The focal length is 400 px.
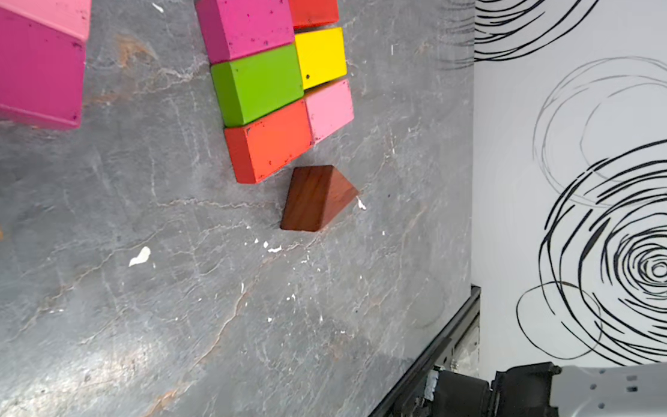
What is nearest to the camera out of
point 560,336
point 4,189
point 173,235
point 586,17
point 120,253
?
point 4,189

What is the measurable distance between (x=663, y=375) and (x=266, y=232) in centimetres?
35.9

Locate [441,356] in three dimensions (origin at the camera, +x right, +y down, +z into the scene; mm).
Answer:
(133, 180, 546)

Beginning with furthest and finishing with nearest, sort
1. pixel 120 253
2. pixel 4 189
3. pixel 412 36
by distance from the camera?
pixel 412 36 > pixel 120 253 > pixel 4 189

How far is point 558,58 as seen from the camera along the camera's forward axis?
0.699 metres

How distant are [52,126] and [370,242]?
0.940 ft

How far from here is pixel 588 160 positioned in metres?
0.694

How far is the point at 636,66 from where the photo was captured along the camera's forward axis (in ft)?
2.163

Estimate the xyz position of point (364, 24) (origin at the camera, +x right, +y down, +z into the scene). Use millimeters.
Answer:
(22, -144, 355)

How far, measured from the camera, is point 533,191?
728mm

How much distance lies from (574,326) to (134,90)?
0.767m

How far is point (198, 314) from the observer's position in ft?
0.642

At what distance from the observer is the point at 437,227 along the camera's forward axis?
1.811 ft

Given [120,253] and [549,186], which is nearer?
[120,253]

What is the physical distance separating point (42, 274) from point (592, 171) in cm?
74.7

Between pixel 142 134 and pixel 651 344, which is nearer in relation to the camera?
pixel 142 134

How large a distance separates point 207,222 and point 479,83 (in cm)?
65.7

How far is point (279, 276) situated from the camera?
256 millimetres

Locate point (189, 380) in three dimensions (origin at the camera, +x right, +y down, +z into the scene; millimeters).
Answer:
(-73, 82, 191)

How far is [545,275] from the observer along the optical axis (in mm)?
735

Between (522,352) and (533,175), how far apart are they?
288mm

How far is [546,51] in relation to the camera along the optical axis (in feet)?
2.312

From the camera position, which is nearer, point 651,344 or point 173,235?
point 173,235
